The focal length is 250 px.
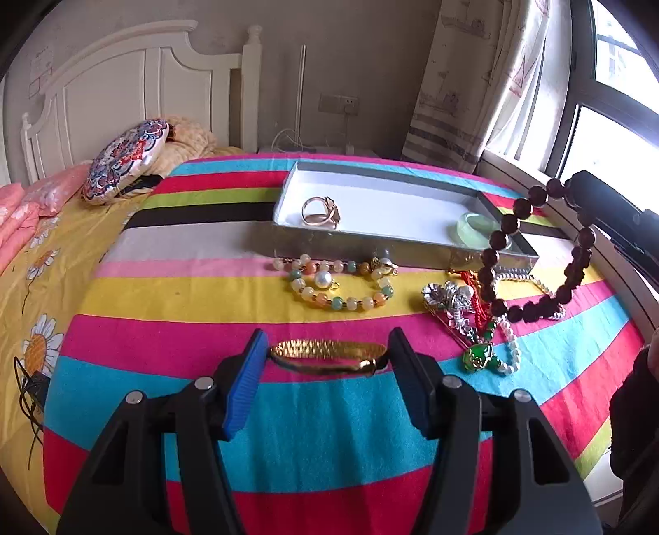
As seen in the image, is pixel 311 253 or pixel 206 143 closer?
pixel 311 253

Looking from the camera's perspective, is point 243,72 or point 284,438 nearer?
point 284,438

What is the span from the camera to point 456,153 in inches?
29.84

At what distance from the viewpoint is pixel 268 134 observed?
0.97 meters

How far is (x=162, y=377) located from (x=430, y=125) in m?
0.99

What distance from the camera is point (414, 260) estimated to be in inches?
8.68

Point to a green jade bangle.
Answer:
(478, 229)

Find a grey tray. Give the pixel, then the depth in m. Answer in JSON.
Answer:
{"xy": [349, 238], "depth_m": 0.204}

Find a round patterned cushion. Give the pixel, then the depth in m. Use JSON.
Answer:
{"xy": [123, 162], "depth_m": 0.510}

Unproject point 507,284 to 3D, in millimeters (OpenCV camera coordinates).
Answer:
(193, 14, 227)

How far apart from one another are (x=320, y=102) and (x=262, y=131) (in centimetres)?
28.1

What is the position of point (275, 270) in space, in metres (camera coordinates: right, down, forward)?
(-0.044, -0.001, 0.207)

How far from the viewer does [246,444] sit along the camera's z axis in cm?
10.6

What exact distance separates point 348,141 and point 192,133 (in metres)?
0.68

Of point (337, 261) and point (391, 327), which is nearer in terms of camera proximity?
point (391, 327)

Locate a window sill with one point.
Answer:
[515,168]

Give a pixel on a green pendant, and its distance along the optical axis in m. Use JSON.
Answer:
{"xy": [478, 356], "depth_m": 0.150}

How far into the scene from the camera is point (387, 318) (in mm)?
181

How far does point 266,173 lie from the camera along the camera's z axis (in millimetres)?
366

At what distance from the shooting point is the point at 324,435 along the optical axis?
0.12 metres

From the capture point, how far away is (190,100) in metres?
0.76

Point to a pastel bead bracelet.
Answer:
(341, 284)

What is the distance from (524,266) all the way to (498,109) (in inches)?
22.62
